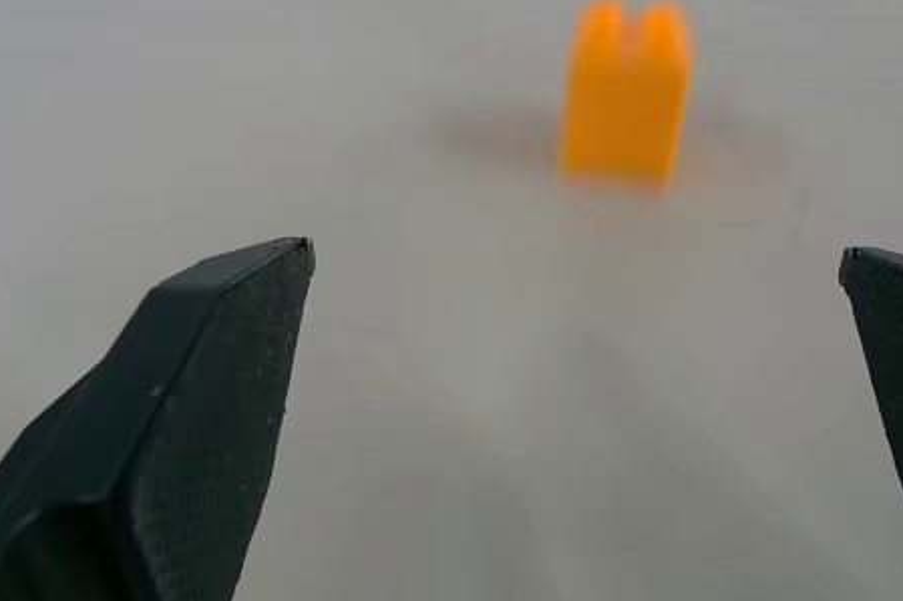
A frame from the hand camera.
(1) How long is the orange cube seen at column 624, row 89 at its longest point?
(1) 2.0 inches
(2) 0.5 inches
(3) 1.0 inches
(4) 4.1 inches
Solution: (1)
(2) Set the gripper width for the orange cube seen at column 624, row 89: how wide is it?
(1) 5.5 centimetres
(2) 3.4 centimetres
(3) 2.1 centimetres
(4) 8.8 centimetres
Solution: (2)
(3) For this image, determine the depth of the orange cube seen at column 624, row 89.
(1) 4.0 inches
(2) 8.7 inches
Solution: (2)
